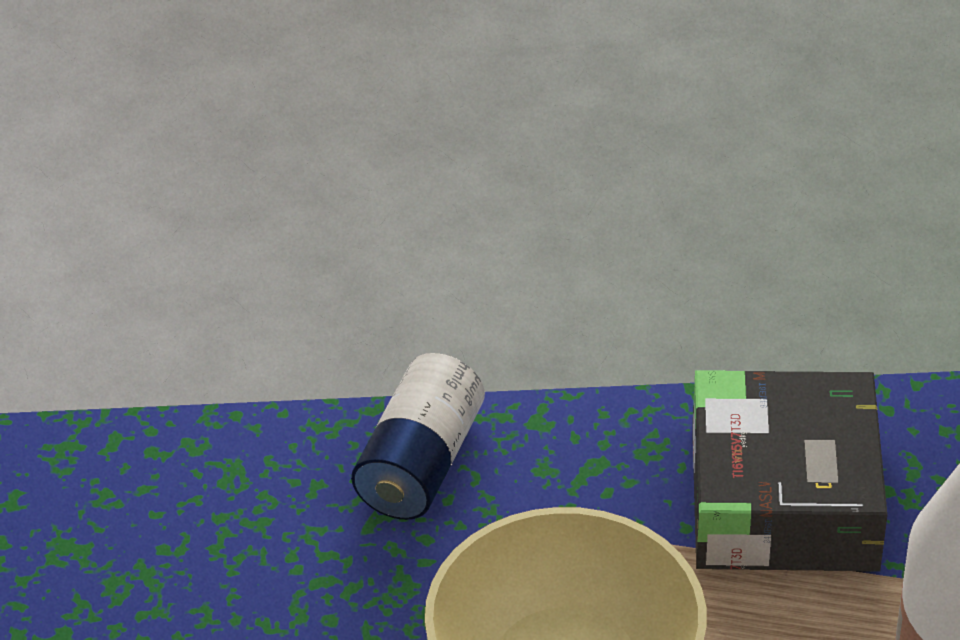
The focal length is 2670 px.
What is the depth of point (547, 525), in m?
1.00
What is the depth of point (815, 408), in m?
1.03
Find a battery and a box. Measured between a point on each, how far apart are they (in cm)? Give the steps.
Battery: pixel (418, 436), depth ~ 102.8 cm
Box: pixel (787, 471), depth ~ 100.7 cm
Offset across the image ~ 14.0 cm
Depth offset = 102.8 - 100.7 = 2.1 cm
Straight-line distance = sqrt(offset across the image**2 + depth offset**2) = sqrt(14.0**2 + 2.1**2) = 14.2 cm
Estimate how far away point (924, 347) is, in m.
2.26
